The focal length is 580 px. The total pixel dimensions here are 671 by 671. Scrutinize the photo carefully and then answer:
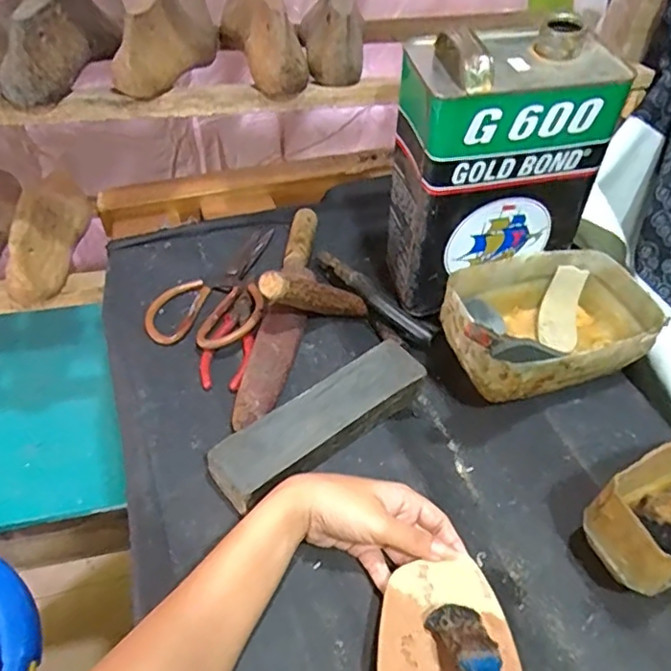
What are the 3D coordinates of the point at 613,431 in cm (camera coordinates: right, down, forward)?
(24.4, 8.5, 50.6)

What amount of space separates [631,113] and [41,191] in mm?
656

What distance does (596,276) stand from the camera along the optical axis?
0.58 metres

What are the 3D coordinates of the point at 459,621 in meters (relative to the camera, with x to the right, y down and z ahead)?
(0.074, 0.172, 0.346)

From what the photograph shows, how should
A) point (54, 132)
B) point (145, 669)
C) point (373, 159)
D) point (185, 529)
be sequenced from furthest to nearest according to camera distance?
1. point (54, 132)
2. point (373, 159)
3. point (185, 529)
4. point (145, 669)

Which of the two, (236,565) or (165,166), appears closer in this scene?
(236,565)

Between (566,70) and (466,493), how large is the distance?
14.02 inches

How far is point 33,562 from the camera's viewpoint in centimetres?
103.4

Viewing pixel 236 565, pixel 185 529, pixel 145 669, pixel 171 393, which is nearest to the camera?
pixel 145 669

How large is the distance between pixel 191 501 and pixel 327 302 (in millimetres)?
222

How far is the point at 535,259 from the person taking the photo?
1.843 feet

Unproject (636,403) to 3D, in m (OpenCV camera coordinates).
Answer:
(0.276, 0.062, 0.527)

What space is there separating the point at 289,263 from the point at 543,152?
0.27 m

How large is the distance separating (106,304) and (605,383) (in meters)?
0.50

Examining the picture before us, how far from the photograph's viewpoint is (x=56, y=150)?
94.8 centimetres

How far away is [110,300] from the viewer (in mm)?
597

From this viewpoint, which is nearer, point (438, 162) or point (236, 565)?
point (236, 565)

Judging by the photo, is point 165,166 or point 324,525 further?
point 165,166

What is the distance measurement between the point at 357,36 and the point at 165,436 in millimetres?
403

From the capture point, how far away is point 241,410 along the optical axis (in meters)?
0.49

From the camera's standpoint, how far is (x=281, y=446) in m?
0.44

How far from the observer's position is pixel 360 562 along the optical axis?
41.1 cm

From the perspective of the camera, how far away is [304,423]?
0.46m
